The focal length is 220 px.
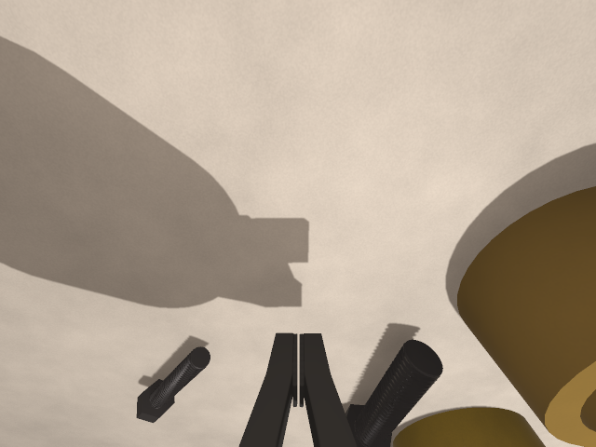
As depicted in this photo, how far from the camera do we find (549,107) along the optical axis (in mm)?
76

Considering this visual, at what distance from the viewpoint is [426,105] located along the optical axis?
0.07m

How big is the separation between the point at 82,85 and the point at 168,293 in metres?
0.09

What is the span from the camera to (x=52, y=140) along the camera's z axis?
0.260 ft

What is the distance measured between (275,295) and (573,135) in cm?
13.5

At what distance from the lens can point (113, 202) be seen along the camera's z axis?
0.09 meters

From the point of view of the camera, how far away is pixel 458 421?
0.17 meters

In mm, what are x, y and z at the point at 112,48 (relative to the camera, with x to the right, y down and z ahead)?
(-56, -52, 67)

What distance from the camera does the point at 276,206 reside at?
0.09m

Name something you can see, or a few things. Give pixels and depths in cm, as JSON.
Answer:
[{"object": "bolt", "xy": [395, 395], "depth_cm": 12.2}]

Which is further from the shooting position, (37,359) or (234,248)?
(37,359)

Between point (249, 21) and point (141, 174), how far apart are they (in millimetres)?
64

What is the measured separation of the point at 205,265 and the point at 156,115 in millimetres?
64

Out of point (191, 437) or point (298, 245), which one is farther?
point (191, 437)

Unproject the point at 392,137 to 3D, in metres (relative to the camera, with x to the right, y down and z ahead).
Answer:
(0.034, -0.031, 0.080)

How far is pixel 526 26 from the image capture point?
66 millimetres

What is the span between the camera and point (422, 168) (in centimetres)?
8.5

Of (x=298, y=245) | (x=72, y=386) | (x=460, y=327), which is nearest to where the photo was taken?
(x=298, y=245)
